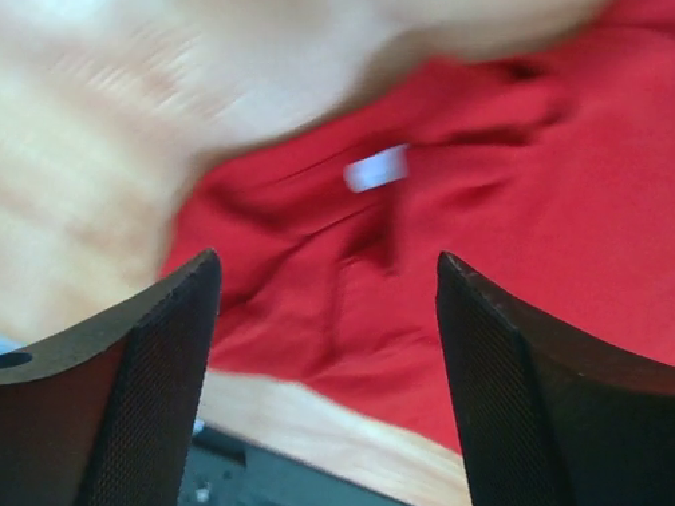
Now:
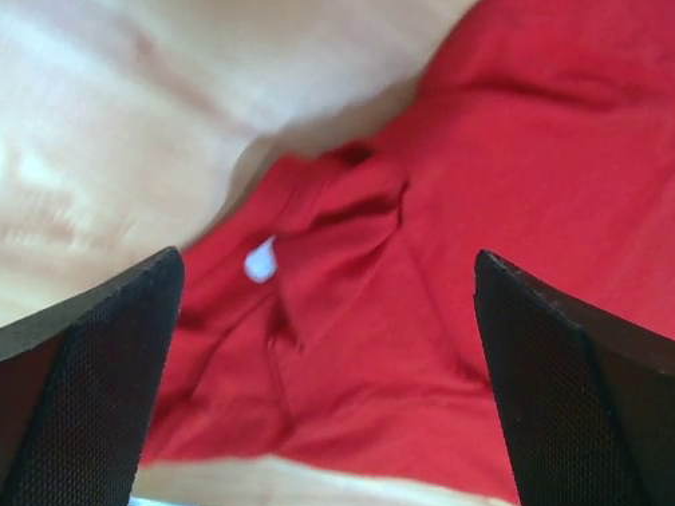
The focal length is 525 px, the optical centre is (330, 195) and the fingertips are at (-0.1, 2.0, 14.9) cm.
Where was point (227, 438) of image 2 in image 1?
[266, 355]
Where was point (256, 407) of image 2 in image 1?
[305, 329]
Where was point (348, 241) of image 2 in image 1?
[476, 167]
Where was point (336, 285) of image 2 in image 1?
[444, 211]
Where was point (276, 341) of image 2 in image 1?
[353, 262]
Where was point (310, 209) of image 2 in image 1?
[449, 121]
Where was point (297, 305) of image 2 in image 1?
[402, 222]
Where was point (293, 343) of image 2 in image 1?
[381, 263]
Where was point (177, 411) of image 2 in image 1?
[228, 315]
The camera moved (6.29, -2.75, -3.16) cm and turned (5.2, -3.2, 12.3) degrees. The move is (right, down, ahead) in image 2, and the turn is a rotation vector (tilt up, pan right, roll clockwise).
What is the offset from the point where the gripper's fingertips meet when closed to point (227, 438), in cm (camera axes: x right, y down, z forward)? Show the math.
Same point in image 1: (266, 355)
Lens distortion: small
With the camera's turn undone = (266, 355) rotated by (-5.2, 3.2, -12.3) degrees = (335, 415)
Disparity in x = 335 - 227 = 108 px
Pixels from centre = 335 - 330 = 5 px
Depth = (focal length × move right - pixels from centre × move ahead) / disparity = (525 × 6.29 - 5 × (-3.16)) / 108 = (3302.25 - (-15.8)) / 108 = 3318.05 / 108 = 30.7 cm
Right of the camera ≈ -6.1 cm
Down from the camera ≈ 14.4 cm
Offset = (right, down, depth) - fingertips = (-6.1, 14.4, 30.7) - (-0.1, 2.0, 14.9) = (-6.0, 12.4, 15.8) cm
Between the fingers? no
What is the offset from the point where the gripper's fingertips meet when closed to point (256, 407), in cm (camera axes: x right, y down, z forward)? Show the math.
Same point in image 1: (305, 329)
Lens distortion: small
With the camera's turn undone = (305, 329) rotated by (-5.2, 3.2, -12.3) degrees = (369, 380)
Disparity in x = 369 - 256 = 113 px
Pixels from centre = 369 - 330 = 39 px
Depth = (focal length × move right - pixels from centre × move ahead) / disparity = (525 × 6.29 - 39 × (-3.16)) / 113 = (3302.25 - (-123.24)) / 113 = 3425.49 / 113 = 30.3 cm
Right of the camera ≈ -4.3 cm
Down from the camera ≈ 12.4 cm
Offset = (right, down, depth) - fingertips = (-4.3, 12.4, 30.3) - (-0.1, 2.0, 14.9) = (-4.2, 10.4, 15.4) cm
Between the fingers? no
